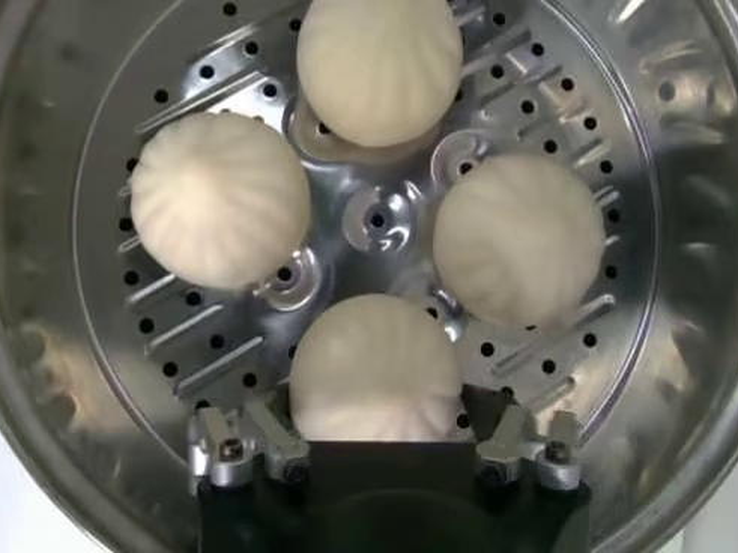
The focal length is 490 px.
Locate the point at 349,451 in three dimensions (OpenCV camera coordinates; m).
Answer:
(-0.006, 0.057, 0.159)

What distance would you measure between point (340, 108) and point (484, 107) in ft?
0.257

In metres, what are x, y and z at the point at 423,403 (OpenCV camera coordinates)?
(0.024, 0.056, 0.217)

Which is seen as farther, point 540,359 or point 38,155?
point 540,359

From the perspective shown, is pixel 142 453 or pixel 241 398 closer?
pixel 142 453

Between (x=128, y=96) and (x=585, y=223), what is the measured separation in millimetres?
216

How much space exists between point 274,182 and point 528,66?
0.144 m

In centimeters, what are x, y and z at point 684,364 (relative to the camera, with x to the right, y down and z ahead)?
(13.0, 3.6, 20.5)

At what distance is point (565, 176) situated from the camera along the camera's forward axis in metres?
0.217

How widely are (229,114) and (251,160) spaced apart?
26mm

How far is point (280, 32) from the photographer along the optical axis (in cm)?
24.1

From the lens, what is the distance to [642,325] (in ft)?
0.793

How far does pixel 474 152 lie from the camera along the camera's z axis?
24.4 cm

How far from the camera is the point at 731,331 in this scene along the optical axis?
0.610ft

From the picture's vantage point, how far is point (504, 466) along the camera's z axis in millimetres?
148

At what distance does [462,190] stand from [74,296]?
0.593 ft

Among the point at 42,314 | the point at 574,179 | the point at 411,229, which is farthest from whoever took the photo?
the point at 411,229

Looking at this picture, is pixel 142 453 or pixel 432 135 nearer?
pixel 142 453

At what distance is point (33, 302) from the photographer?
0.188m

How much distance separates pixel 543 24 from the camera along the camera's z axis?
24.6cm

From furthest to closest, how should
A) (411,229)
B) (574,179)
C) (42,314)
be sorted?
1. (411,229)
2. (574,179)
3. (42,314)

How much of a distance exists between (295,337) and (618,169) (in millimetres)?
180

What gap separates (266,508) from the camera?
0.131 m
